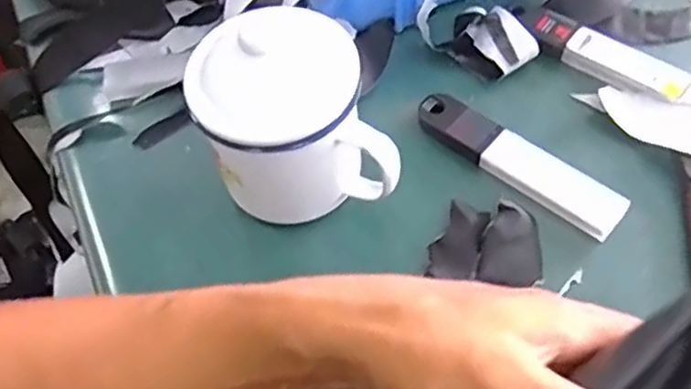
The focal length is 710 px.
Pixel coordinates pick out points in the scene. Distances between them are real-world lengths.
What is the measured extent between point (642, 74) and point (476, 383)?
0.29 meters

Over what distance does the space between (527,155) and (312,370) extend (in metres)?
0.22

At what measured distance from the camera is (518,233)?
0.38 meters

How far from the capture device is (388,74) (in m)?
0.45

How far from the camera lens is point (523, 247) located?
37.7 centimetres

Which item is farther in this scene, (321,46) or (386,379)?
(321,46)

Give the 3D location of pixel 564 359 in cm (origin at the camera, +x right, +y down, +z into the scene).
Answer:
(7.3, 5.5, 23.7)

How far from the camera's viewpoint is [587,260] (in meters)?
0.37

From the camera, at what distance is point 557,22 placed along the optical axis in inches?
17.93

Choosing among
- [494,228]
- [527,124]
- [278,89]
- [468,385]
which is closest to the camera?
[468,385]

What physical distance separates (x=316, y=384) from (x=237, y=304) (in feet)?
0.13

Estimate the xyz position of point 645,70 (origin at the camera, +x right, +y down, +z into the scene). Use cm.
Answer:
(17.9, -7.4, 42.4)

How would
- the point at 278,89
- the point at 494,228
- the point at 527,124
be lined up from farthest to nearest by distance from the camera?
the point at 527,124 → the point at 494,228 → the point at 278,89

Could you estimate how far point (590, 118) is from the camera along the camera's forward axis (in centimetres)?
42.7

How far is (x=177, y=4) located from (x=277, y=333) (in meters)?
0.32

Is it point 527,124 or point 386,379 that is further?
point 527,124

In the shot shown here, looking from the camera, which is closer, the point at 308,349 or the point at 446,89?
the point at 308,349

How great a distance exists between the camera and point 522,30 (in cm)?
44.3

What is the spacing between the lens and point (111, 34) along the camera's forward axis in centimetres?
46.7

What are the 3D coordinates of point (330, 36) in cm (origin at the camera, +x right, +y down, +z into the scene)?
(-0.7, -7.6, 34.0)

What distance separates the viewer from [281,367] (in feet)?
0.79

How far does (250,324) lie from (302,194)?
0.15m

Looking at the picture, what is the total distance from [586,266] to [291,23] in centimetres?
19.5
